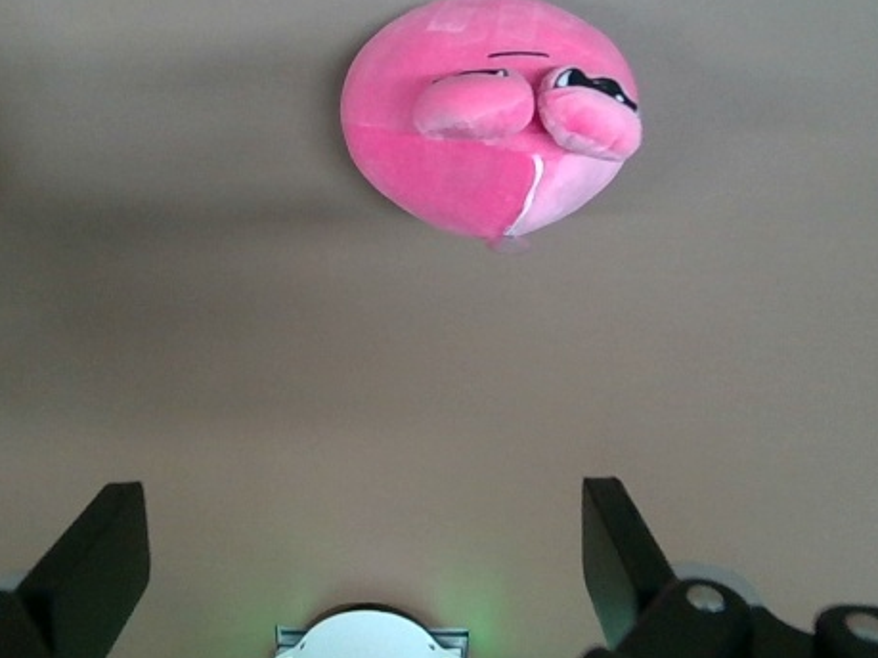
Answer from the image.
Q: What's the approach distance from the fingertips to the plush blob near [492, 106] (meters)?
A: 0.198 m in the pointing direction.
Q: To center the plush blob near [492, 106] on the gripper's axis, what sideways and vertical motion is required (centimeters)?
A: Shift 5.0 cm to the right and 9.3 cm up.
